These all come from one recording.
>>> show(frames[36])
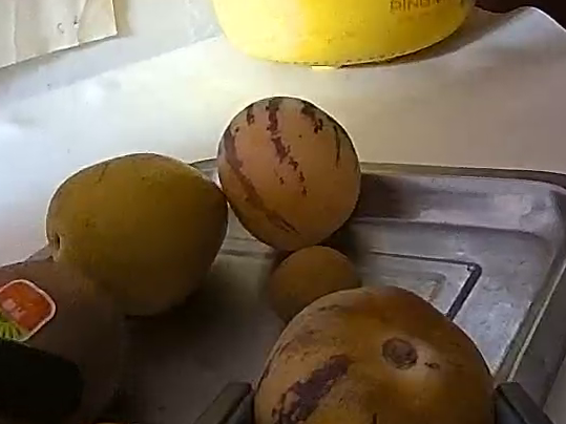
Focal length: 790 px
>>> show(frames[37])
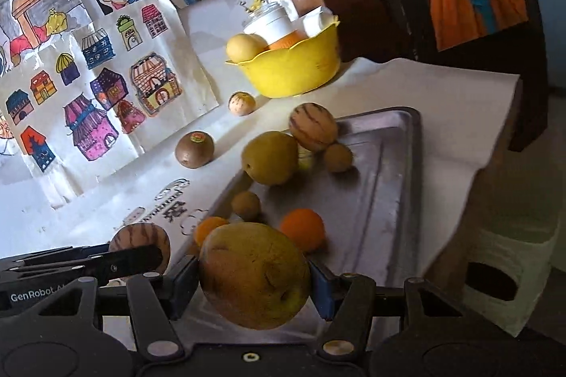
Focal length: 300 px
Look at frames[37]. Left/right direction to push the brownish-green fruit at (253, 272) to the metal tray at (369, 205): right.
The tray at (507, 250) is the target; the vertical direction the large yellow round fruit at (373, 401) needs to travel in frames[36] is up.
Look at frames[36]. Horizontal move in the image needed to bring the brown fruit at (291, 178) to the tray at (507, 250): right.
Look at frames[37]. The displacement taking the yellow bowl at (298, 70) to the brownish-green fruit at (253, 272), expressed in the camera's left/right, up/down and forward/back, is 74 mm to the left, 223 mm down and 340 mm back.
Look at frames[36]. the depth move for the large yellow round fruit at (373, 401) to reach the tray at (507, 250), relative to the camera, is farther
